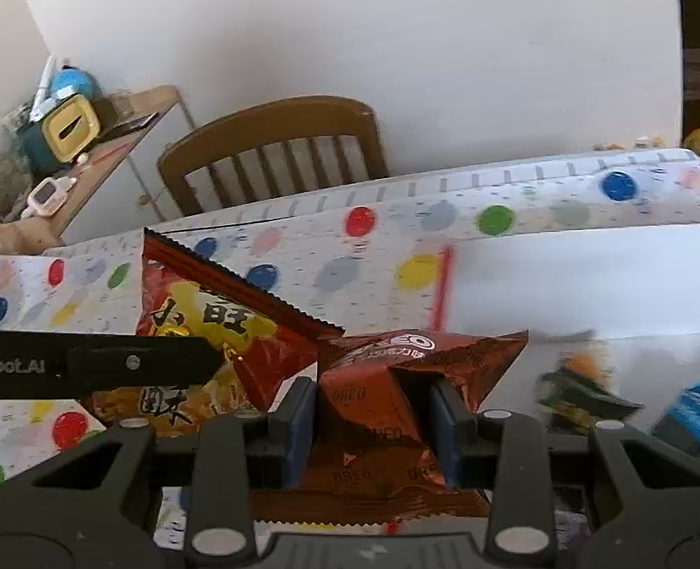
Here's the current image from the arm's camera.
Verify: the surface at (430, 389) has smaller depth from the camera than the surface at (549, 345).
Yes.
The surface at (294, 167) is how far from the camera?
The depth at the surface at (294, 167) is 981mm.
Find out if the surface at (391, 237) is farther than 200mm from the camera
Yes.
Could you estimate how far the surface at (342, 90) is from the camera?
The depth of the surface at (342, 90) is 1208mm.
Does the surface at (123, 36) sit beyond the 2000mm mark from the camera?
No.
